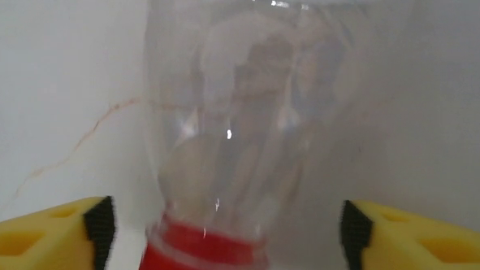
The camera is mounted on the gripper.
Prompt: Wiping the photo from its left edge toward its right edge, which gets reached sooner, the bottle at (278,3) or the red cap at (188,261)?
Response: The red cap.

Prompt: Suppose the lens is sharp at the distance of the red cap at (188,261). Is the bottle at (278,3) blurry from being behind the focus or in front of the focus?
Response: Behind the focus.

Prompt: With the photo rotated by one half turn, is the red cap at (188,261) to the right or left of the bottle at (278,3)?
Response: Right.

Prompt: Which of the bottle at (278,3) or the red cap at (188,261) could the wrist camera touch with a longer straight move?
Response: The bottle.

